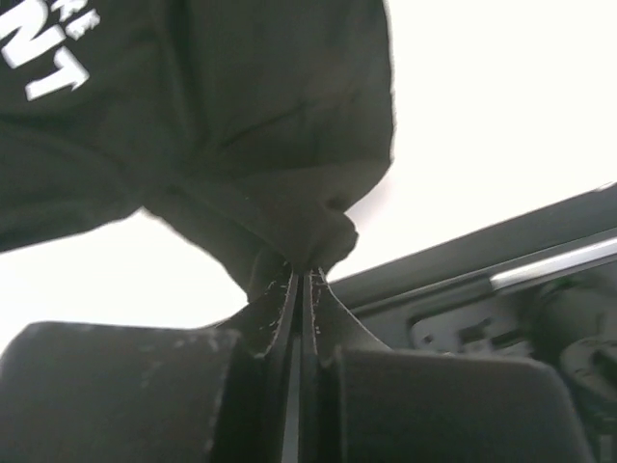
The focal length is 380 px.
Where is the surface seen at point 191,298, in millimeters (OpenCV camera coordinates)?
(-101, 44, 297)

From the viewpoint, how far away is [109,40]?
0.712 feet

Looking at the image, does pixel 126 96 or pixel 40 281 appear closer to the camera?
pixel 126 96

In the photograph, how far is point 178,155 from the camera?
9.41 inches

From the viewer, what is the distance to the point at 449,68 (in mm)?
250

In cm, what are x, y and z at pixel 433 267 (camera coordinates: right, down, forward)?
(8.3, 1.7, 26.5)

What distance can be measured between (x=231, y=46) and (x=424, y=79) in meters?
0.130

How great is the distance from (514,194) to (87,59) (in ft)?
0.958

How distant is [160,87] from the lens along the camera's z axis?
0.227m

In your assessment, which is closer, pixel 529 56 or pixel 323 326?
pixel 323 326

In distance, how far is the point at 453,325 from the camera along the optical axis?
256mm

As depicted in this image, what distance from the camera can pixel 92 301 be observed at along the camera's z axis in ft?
1.014

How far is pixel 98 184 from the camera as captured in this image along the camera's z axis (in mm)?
246

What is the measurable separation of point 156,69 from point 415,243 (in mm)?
206

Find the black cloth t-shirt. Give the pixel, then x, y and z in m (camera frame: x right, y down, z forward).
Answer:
(242, 145), at (-0.048, -0.063, 0.235)

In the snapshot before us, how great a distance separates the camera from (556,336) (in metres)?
0.221

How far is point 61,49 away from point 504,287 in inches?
12.75
